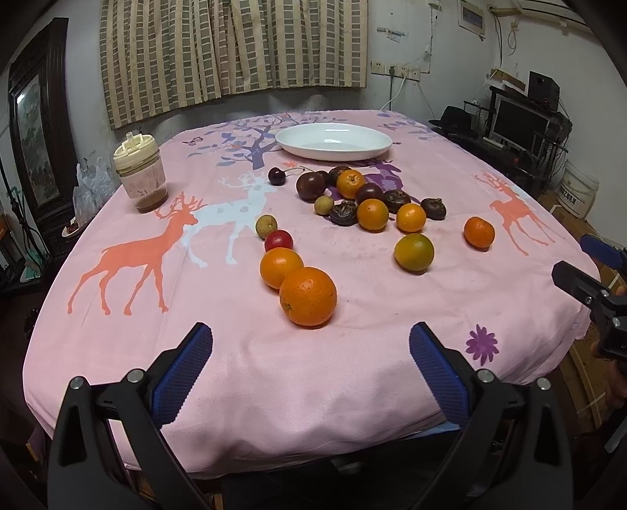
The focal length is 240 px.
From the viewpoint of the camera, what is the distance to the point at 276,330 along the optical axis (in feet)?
0.582

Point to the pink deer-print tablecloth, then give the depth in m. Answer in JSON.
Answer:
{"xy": [353, 377], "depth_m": 0.141}

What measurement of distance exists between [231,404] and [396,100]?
1.553 metres

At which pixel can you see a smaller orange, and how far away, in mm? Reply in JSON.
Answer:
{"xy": [280, 267], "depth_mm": 195}

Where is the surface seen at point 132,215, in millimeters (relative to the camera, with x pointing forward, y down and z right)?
(322, -68, -305)

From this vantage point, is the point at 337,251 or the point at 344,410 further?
the point at 337,251

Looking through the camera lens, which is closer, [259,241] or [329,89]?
[259,241]

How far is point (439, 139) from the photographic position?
57.4 centimetres

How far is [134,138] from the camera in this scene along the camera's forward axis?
0.279 m

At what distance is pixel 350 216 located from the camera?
0.275m

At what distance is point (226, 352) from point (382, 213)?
20.8 cm

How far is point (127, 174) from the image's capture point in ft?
0.893

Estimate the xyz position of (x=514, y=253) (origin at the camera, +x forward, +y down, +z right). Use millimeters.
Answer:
(242, -4, 270)

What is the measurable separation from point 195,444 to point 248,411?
0.046m

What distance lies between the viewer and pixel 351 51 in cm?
87.4

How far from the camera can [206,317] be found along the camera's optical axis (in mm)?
187

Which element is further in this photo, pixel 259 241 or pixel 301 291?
pixel 259 241

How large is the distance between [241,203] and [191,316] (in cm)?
18.9

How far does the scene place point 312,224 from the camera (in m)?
0.284
